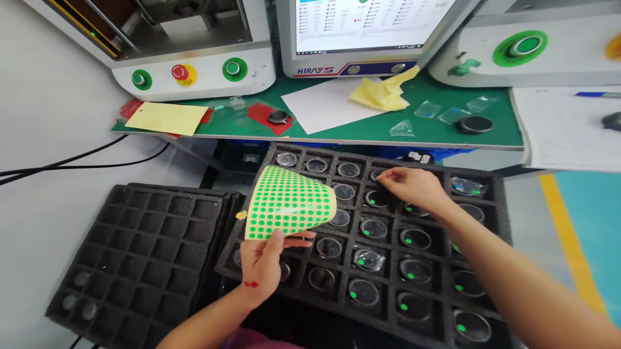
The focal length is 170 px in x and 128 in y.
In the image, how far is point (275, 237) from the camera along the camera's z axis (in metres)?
0.191

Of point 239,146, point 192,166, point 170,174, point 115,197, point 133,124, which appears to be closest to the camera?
point 133,124

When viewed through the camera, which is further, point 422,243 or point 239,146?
point 239,146

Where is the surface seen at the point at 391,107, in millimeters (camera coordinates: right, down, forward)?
(146, -169, 367)

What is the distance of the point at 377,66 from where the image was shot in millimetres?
438

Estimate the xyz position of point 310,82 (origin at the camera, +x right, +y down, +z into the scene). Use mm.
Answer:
(-3, -294, 415)

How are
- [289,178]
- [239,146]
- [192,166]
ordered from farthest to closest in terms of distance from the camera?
[239,146] > [192,166] > [289,178]

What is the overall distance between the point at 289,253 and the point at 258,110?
0.407 m

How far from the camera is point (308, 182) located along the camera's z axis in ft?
0.846

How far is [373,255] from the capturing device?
0.322m

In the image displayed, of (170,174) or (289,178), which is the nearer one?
(289,178)

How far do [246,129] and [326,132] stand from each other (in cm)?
17.6

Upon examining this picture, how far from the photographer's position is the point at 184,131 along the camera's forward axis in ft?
1.067

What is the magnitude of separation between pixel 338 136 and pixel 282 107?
0.158 meters

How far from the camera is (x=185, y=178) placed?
696 millimetres

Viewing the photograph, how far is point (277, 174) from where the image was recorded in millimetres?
281

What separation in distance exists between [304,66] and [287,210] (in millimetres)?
402

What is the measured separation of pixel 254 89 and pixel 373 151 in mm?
634

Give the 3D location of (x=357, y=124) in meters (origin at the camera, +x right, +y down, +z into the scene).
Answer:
(0.087, -0.130, 0.363)

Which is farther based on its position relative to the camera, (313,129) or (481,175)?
(481,175)

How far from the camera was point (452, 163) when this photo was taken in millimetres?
980

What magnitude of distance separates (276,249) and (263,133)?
0.965ft

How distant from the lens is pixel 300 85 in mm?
411
